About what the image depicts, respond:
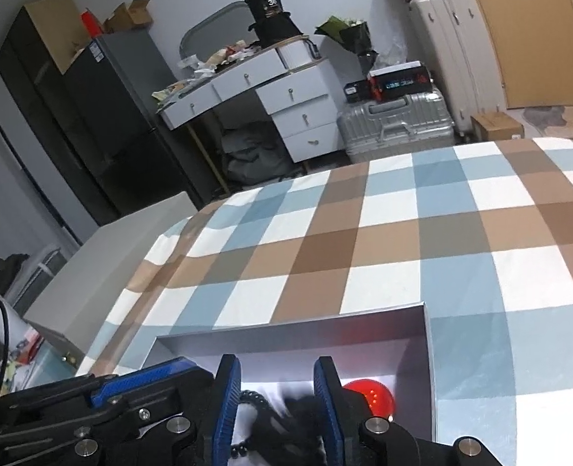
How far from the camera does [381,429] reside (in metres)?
0.068

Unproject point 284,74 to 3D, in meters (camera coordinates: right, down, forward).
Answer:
(-0.006, -0.788, 1.399)

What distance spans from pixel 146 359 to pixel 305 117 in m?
1.503

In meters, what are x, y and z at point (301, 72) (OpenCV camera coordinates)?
(0.078, -0.785, 1.371)

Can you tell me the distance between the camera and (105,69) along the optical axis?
149.7cm

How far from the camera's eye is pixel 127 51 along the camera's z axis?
5.175 ft

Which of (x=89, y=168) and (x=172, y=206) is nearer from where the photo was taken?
(x=172, y=206)

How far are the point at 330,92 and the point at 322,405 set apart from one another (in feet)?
5.075

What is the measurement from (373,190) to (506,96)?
1.840 meters

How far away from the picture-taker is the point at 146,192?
2.111m

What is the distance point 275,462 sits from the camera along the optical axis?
0.490ft

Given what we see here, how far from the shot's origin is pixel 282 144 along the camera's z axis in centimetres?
181.3

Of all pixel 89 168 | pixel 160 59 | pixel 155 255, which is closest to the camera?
pixel 155 255

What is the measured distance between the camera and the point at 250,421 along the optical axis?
7.07 inches

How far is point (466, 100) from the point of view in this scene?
45.21 inches

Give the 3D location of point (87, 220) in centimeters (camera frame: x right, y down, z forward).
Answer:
(-188.7, -18.9, 255.9)

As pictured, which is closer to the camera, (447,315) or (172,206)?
(447,315)

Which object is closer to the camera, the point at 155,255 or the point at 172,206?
the point at 155,255

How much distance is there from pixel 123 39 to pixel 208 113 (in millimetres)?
835

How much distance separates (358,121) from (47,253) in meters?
1.754

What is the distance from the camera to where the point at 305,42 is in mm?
1370

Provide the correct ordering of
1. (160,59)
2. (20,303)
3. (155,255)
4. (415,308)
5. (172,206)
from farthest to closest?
(160,59) → (20,303) → (172,206) → (155,255) → (415,308)

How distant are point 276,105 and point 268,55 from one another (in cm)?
26.6
